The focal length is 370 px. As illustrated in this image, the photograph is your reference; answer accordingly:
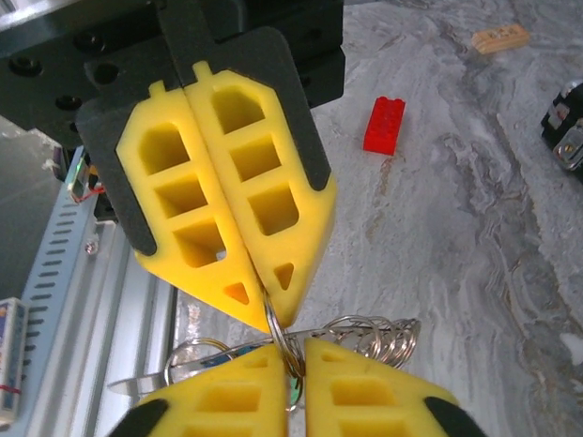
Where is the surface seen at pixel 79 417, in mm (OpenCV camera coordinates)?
(-149, 140, 254)

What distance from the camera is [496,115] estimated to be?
395 mm

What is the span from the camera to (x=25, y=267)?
329mm

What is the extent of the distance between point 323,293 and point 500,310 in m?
0.14

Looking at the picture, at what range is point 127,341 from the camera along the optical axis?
0.28m

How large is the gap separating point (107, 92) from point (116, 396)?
0.816 ft

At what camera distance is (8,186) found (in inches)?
15.28

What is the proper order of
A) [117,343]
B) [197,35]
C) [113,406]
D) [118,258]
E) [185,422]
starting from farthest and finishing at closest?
[118,258], [117,343], [113,406], [197,35], [185,422]

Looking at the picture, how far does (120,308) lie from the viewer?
0.30m

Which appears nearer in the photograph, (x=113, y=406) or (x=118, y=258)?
(x=113, y=406)

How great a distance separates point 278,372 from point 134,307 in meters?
0.26

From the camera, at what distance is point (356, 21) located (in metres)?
0.53

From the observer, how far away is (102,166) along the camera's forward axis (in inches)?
3.35

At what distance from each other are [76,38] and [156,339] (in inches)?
9.67

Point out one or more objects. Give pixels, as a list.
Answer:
- keyring (287,354)
- chain (375,336)

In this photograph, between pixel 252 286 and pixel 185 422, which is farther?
pixel 252 286

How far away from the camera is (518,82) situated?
425 millimetres

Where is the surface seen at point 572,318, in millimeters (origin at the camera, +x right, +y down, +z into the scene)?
(208, 74, 268)
